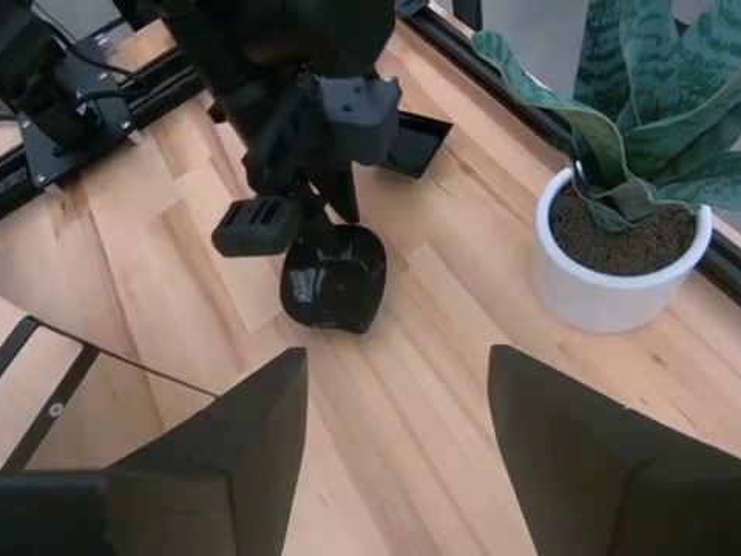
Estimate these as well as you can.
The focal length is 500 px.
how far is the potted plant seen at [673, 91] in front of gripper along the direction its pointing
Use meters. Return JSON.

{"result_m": 0.149}

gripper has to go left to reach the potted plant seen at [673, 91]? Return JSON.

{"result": false}

